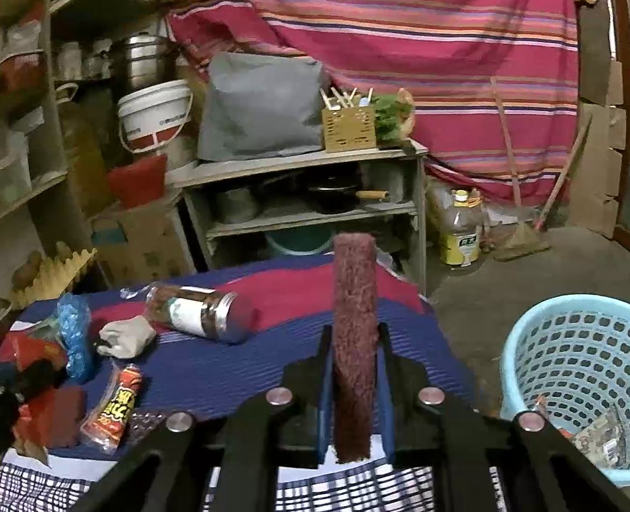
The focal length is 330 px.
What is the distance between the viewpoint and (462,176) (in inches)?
51.58

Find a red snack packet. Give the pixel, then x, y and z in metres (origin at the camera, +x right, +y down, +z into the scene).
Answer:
[114, 404], at (-0.216, 0.155, 0.275)

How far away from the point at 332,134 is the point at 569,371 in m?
0.850

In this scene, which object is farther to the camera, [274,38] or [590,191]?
[590,191]

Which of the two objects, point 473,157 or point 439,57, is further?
point 473,157

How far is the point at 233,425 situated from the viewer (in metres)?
0.066

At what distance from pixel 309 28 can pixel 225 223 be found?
80.5 cm

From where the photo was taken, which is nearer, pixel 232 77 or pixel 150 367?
pixel 150 367

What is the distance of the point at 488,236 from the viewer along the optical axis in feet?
4.389

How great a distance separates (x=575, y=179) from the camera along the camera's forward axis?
129.1 cm

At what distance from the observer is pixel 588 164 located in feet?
3.961

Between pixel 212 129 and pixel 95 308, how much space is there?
2.624 ft

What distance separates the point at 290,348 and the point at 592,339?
384 mm

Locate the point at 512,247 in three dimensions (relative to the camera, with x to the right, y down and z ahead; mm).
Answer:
(880, -32, 1281)

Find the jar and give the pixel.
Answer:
[197,310]

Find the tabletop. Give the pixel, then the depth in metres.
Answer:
[255, 372], 0.323 metres

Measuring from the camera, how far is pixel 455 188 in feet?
4.353

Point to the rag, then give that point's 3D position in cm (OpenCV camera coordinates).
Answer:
(125, 335), at (-24.3, 9.9, 35.8)

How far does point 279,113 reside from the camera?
928 mm

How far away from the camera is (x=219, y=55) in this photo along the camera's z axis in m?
0.928

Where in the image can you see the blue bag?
[74,335]

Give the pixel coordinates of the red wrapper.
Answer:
(34,351)

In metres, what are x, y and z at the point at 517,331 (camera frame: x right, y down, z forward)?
(0.201, 0.078, 0.280)
